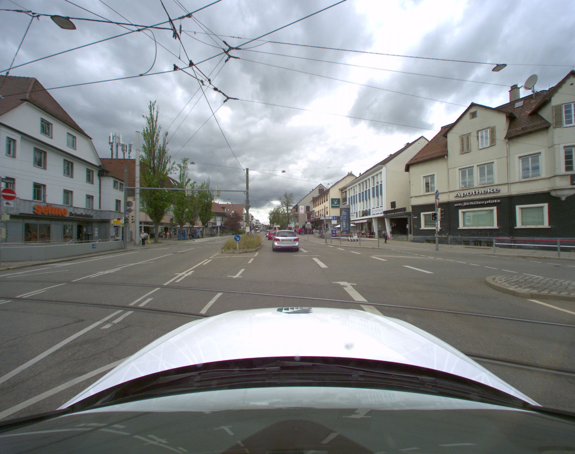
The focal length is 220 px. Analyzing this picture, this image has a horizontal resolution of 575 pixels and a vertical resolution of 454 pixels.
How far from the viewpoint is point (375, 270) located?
7.46 m

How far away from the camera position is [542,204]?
1606 centimetres

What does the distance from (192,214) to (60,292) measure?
39979mm

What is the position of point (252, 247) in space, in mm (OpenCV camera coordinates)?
(-2680, 1456, 14711)

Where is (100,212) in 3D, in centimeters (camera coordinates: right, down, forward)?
(-2338, -159, 2629)

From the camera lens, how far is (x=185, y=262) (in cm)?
991

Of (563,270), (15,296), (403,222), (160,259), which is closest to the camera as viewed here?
(15,296)

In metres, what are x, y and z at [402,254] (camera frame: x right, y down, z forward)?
(6.30, 1.63, 12.21)

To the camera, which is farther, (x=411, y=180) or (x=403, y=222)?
(x=403, y=222)

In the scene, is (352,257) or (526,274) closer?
(526,274)

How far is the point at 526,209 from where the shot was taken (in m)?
16.9

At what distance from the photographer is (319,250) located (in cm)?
1463

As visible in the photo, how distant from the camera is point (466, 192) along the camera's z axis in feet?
64.4

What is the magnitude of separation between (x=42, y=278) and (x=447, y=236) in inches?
1081

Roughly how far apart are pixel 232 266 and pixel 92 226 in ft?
87.6

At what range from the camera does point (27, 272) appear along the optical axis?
8.56 meters

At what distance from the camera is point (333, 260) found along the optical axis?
32.1 feet

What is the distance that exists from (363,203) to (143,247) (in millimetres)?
31618

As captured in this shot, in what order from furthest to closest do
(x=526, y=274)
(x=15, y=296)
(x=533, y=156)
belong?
(x=533, y=156), (x=526, y=274), (x=15, y=296)

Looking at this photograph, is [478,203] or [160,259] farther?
[478,203]

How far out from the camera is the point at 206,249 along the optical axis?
53.7 feet

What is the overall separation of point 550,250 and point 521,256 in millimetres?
6493

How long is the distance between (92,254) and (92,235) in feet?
45.6
